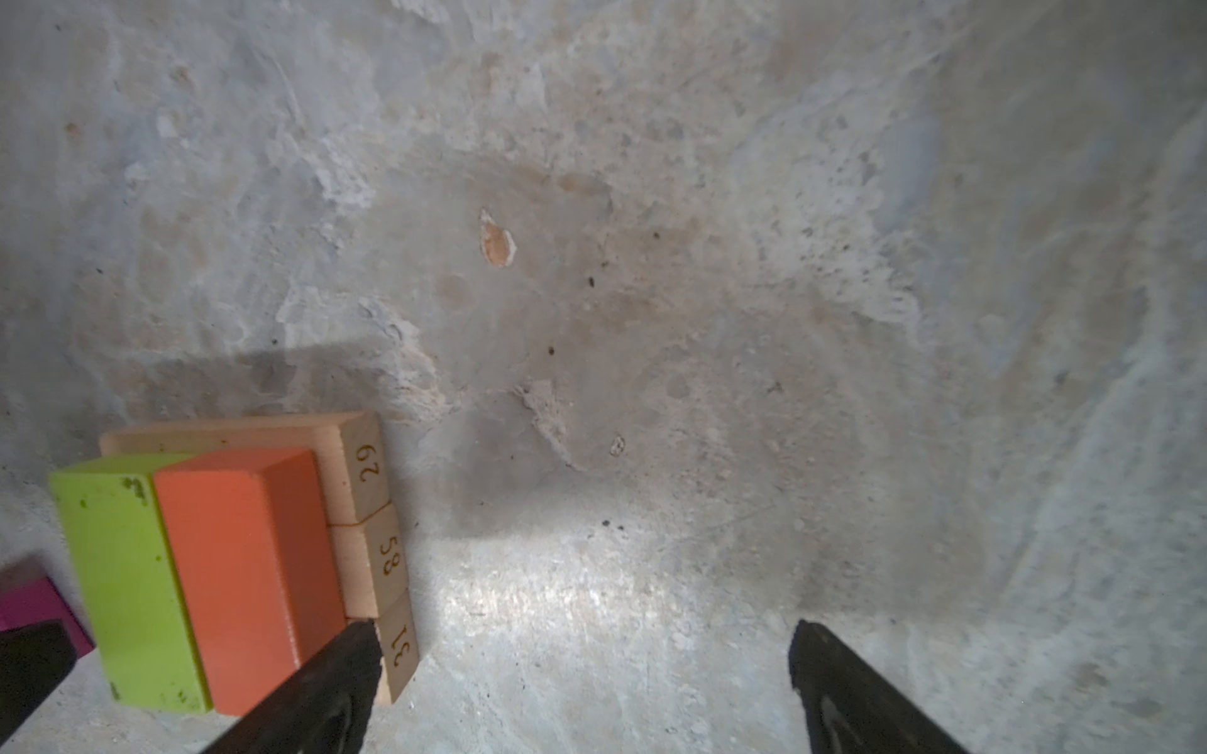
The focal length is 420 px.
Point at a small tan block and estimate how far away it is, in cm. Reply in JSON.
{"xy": [366, 545], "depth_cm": 10.7}
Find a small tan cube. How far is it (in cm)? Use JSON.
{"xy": [396, 624], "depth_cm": 11.9}
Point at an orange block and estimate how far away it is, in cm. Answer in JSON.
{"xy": [241, 501], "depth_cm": 9.1}
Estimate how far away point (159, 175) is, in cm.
11.3
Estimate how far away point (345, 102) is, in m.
0.101
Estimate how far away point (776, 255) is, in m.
0.092
